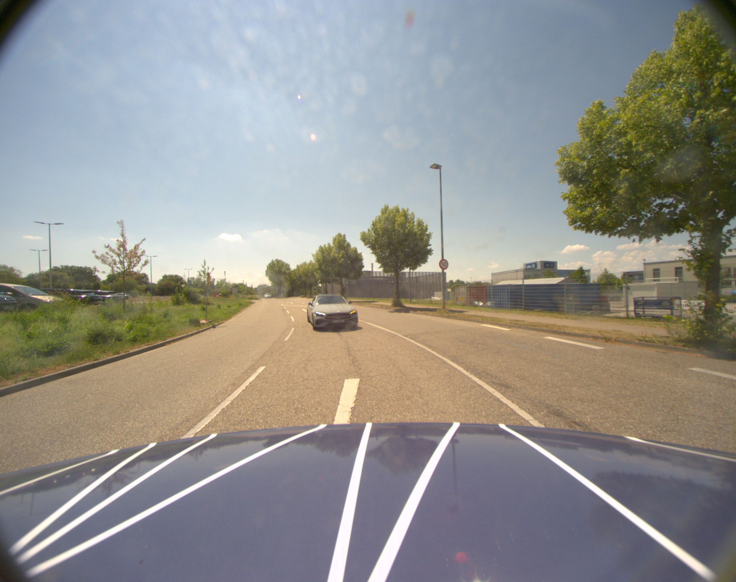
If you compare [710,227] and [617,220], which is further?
[617,220]

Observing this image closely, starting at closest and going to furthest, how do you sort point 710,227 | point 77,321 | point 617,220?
point 710,227, point 617,220, point 77,321

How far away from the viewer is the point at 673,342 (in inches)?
242

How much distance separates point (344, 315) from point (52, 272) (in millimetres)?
45066

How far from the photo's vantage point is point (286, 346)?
26.7 feet

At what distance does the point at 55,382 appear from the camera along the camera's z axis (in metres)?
5.11

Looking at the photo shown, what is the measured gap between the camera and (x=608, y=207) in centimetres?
706

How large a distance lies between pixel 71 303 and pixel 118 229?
5168 mm

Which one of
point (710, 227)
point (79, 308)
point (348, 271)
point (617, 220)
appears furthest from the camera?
point (348, 271)

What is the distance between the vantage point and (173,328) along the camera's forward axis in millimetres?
11046

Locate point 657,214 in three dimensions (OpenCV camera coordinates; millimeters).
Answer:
(7591, -2087, 6807)

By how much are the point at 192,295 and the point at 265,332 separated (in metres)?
18.7

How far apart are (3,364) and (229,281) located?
3758 centimetres

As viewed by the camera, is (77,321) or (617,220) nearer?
(617,220)

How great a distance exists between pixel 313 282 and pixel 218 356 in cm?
5363

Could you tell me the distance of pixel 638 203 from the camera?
19.8 feet

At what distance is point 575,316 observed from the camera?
13.2 metres

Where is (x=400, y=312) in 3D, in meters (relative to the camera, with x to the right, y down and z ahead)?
(2.09, 1.23, 17.32)

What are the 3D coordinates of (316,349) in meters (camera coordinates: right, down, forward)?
(-1.56, 1.65, 7.58)

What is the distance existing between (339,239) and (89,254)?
23814mm

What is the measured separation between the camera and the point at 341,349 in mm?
7613

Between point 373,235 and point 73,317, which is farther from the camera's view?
point 373,235

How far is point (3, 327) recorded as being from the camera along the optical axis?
26.9 ft
